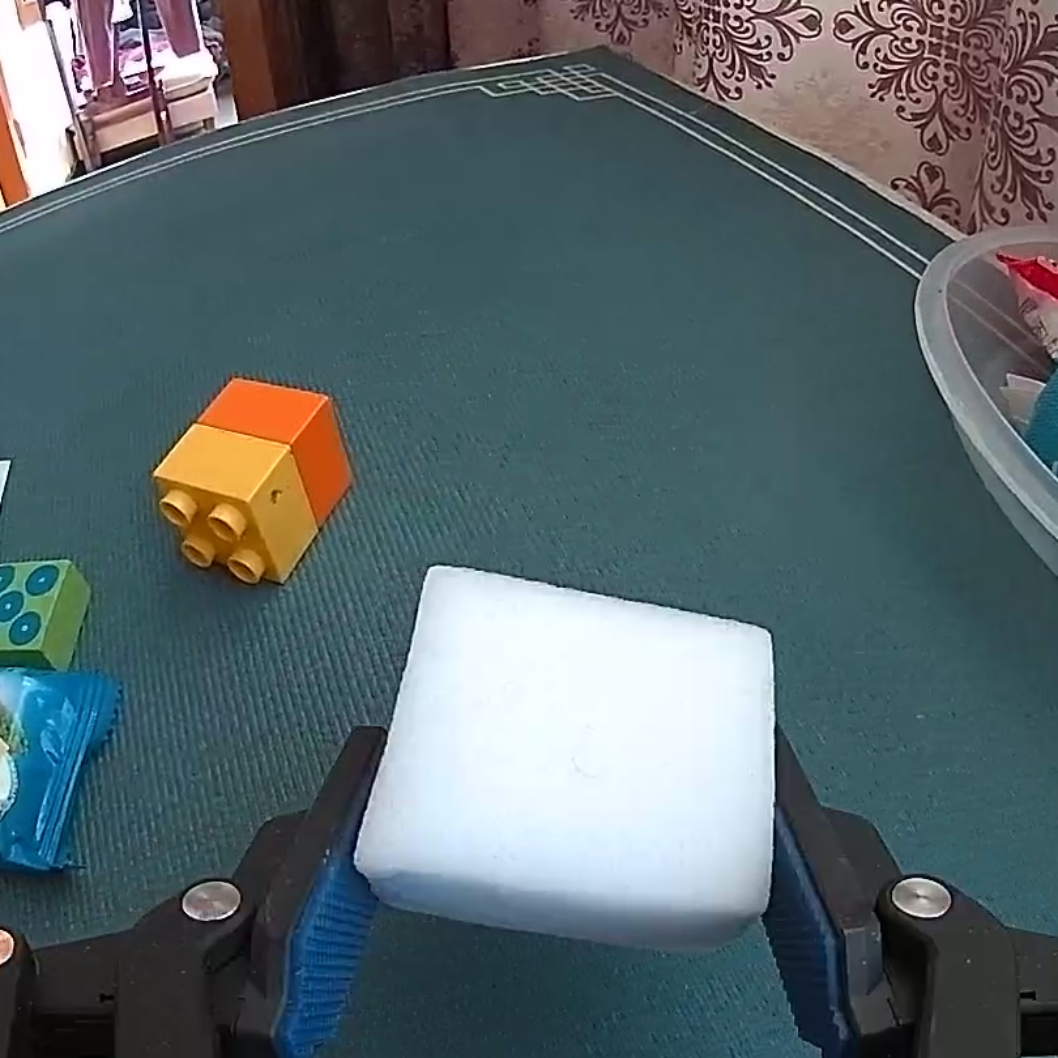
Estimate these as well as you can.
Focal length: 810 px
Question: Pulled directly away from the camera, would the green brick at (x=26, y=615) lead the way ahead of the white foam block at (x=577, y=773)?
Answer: Yes

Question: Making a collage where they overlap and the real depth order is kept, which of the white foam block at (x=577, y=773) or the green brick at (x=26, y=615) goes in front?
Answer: The white foam block

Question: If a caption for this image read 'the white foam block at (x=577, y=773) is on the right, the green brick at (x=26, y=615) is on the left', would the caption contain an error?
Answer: No

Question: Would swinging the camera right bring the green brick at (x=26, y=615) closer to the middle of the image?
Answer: No

